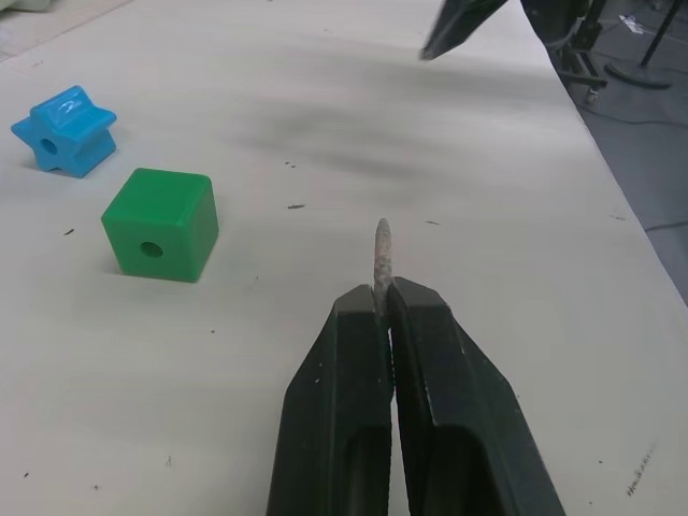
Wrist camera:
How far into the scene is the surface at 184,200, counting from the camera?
It's about 14.7 cm away.

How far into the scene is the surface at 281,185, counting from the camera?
It's about 20.5 cm away.

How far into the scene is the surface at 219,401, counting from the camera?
It's about 12.5 cm away.

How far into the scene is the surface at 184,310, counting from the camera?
It's about 14.9 cm away.

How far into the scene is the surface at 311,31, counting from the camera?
It's about 37.6 cm away.

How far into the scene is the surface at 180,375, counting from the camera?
It's about 13.0 cm away.

